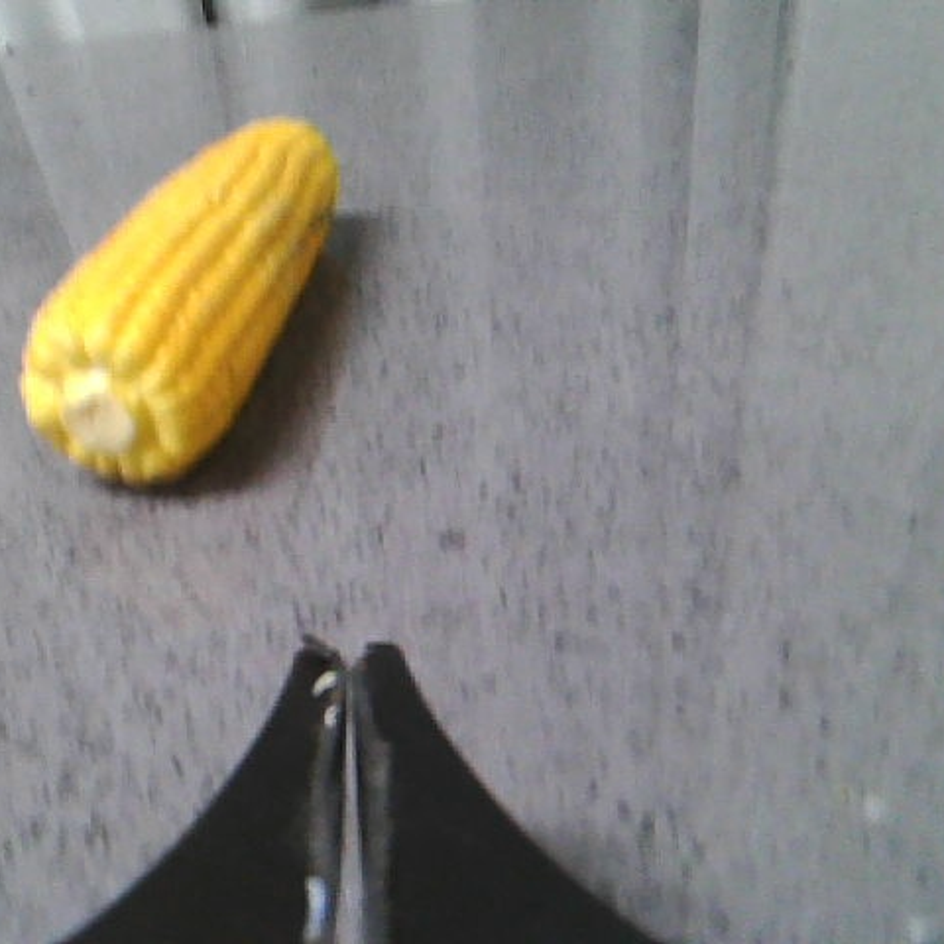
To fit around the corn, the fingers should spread 5 cm.
